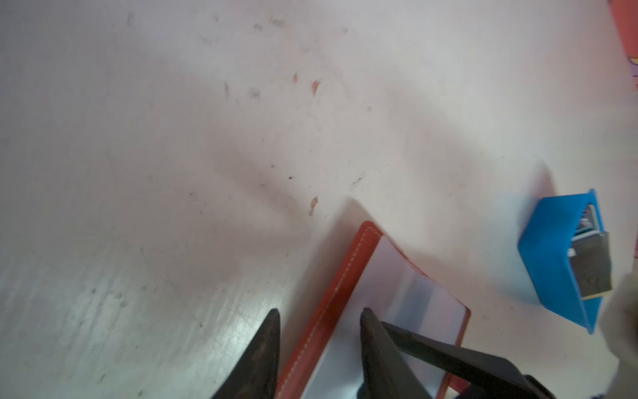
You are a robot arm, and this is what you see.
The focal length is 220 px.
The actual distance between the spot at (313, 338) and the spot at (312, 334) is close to 0.002 m.
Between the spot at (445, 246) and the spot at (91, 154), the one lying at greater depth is the spot at (445, 246).
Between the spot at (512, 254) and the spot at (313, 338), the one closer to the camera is the spot at (313, 338).
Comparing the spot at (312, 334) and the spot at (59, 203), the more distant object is the spot at (312, 334).
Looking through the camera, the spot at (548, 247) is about 0.222 m away.
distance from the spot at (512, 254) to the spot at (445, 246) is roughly 0.120 m
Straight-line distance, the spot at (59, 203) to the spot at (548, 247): 0.356 m.
